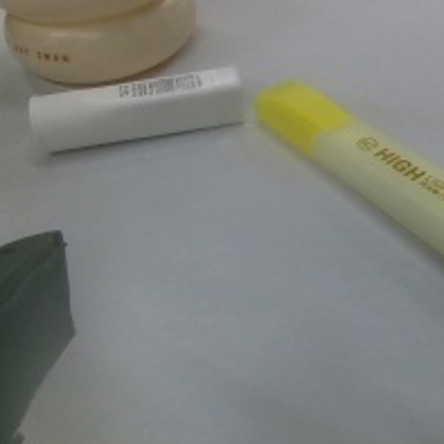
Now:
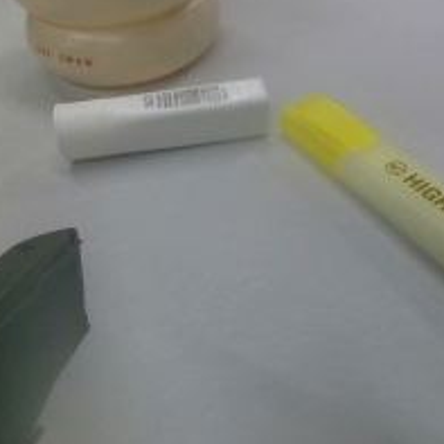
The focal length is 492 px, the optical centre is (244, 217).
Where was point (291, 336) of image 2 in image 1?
[267, 308]
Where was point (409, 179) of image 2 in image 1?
[380, 153]
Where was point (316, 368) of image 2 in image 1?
[292, 337]
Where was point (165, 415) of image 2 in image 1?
[141, 388]
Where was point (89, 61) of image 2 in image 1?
[66, 58]
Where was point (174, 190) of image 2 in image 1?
[151, 176]
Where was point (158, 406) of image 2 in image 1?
[134, 380]
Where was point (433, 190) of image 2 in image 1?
[404, 162]
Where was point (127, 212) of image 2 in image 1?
[104, 199]
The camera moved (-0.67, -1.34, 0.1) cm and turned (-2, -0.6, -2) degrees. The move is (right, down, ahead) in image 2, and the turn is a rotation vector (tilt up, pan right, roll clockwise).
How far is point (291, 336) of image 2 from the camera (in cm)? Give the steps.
In image 1: (267, 308)
Lens distortion: small
With the camera's turn undone = (267, 308) rotated by (2, 0.6, 2) degrees = (269, 291)
Shift in y = 291 - 336 = -45 px
Pixels from centre = 291 - 217 = 74 px
Depth = (focal length × move down - pixels from centre × move ahead) / shift = (492 × (-1.34) - 74 × 0.1) / (-45) = (-659.28 - 7.4) / (-45) = -666.68 / (-45) = 14.8 cm
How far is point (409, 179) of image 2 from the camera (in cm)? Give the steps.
In image 1: (380, 153)
Lens distortion: small
With the camera's turn undone = (380, 153) rotated by (2, 0.6, 2) degrees = (389, 140)
Shift in y = 140 - 179 = -39 px
Pixels from centre = 140 - 217 = -77 px
Depth = (focal length × move down - pixels from centre × move ahead) / shift = (492 × (-1.34) - (-77) × 0.1) / (-39) = (-659.28 - (-7.7)) / (-39) = -651.58 / (-39) = 16.7 cm
